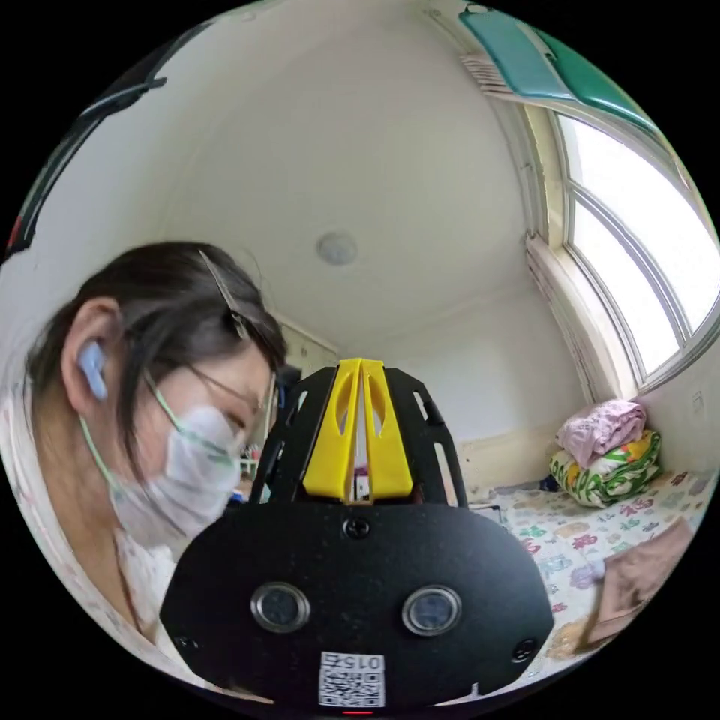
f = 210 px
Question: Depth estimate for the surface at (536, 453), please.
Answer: 2.63 meters

